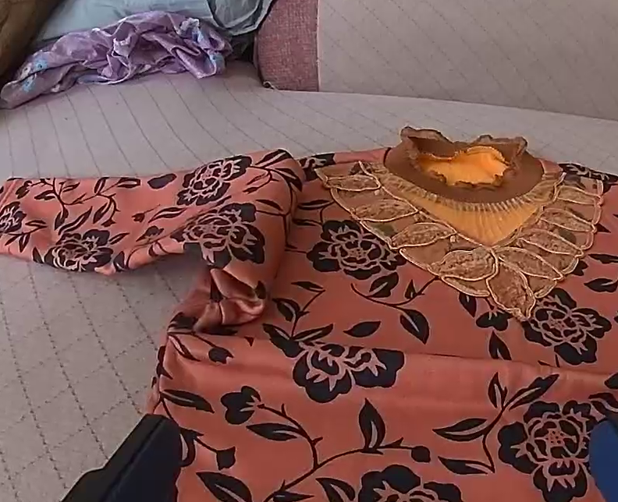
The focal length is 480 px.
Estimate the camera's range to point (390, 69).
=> About 63.3 cm from the camera.
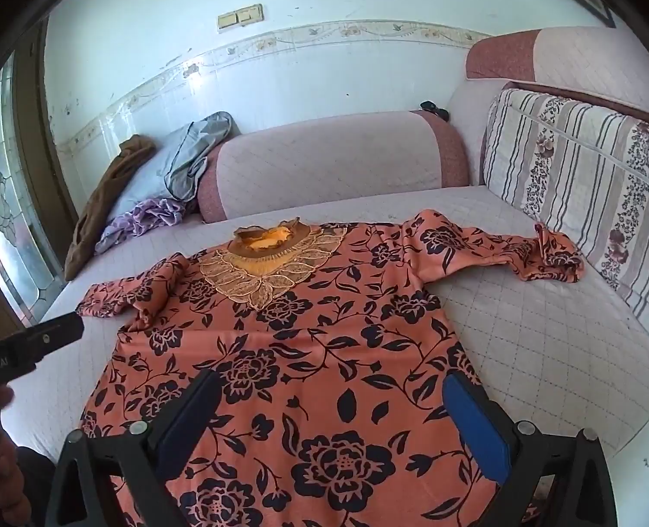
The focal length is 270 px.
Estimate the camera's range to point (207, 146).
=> About 74.7 cm from the camera.
